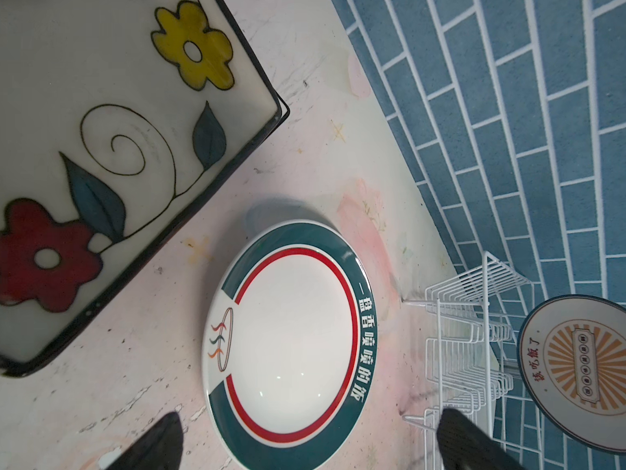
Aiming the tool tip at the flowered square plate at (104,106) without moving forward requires 101 mm left and 92 mm up.
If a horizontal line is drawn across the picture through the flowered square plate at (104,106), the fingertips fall below it.
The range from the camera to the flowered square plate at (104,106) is 138 mm.
